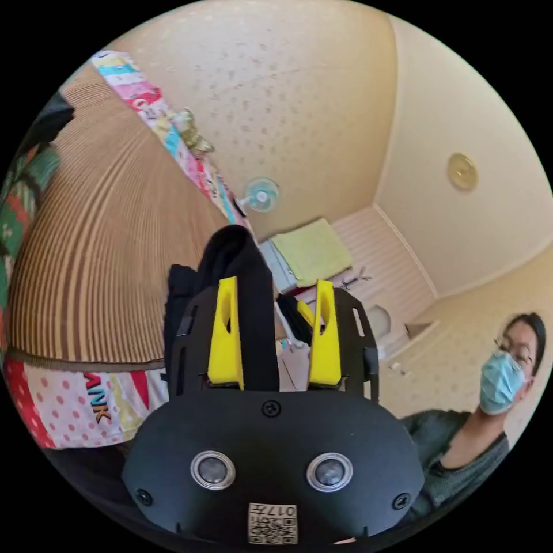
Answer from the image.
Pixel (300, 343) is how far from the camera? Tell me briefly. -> The z-distance from the camera to pixel (300, 343) is 107.6 cm.
